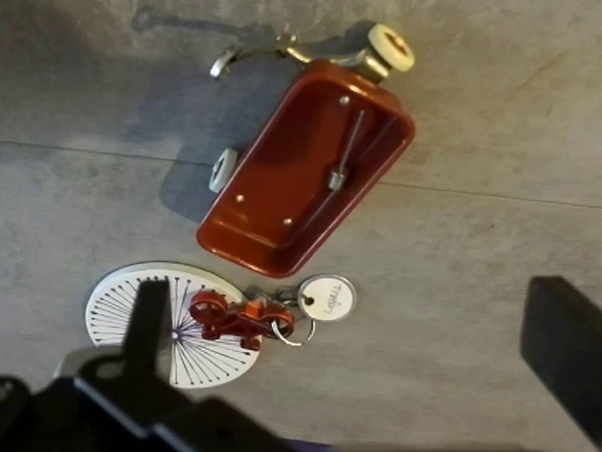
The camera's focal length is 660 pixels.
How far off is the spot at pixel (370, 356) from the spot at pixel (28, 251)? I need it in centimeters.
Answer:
My estimate is 20.8 centimeters.
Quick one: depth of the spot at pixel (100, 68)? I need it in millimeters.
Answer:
Depth: 278 millimeters.
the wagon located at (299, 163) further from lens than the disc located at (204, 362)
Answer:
Nope
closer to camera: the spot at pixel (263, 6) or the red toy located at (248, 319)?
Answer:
That's the spot at pixel (263, 6).
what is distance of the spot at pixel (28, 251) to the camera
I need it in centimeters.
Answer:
35.2 centimeters, roughly.
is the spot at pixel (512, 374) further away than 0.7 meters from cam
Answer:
Nope
